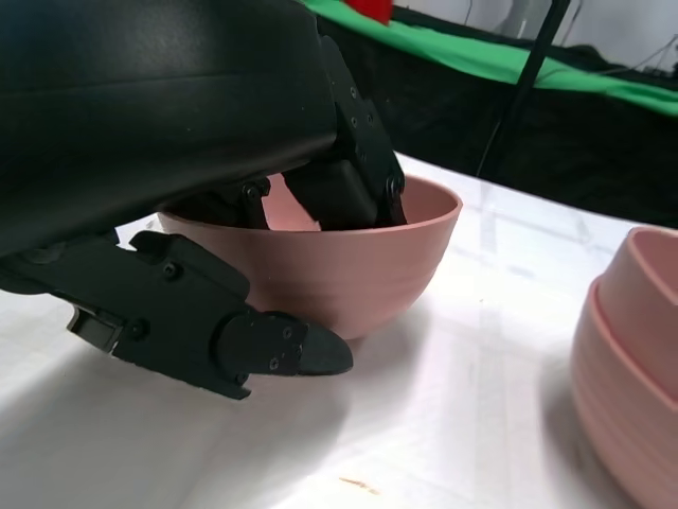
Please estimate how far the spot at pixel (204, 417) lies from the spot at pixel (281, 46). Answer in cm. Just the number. 12.4
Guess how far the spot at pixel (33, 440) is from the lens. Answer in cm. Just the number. 12.9
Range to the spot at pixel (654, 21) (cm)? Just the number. 149.6
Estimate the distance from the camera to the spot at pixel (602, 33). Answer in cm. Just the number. 153.8
